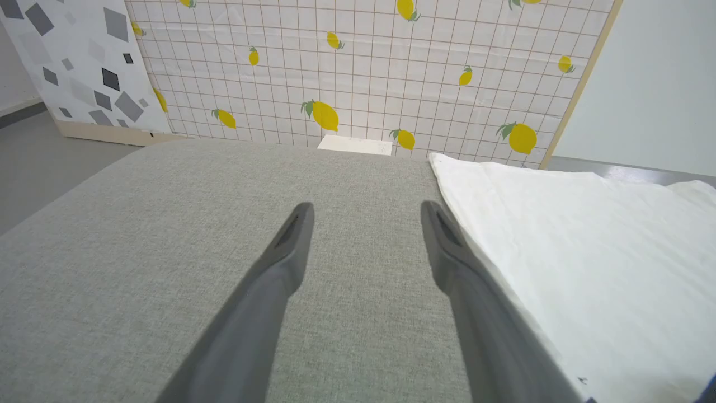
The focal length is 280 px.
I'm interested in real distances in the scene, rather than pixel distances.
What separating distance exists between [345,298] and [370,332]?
0.03 metres

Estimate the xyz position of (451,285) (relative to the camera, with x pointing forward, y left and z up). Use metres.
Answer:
(0.086, -0.030, -0.030)

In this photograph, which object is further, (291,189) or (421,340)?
(291,189)

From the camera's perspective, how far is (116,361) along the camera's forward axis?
0.479ft

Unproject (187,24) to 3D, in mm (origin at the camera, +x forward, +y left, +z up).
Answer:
(759, 482, 476)

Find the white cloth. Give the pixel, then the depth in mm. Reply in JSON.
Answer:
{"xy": [587, 252], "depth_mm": 226}

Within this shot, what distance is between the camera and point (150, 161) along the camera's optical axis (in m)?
0.34

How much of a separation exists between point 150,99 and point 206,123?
202mm

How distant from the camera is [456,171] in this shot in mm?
331

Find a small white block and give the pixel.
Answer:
[354,144]

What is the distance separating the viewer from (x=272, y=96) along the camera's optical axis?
85.4 cm

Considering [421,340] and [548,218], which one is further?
[548,218]

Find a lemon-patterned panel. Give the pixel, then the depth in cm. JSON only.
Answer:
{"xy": [363, 72], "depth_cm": 77.1}

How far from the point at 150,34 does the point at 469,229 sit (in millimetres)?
1029

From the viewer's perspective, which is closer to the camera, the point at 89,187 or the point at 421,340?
the point at 421,340

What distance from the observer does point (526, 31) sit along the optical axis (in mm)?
652

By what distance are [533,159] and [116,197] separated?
979mm

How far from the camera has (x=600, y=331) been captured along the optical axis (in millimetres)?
169

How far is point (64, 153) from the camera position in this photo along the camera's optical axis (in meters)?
1.01

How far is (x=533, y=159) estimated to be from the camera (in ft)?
2.75
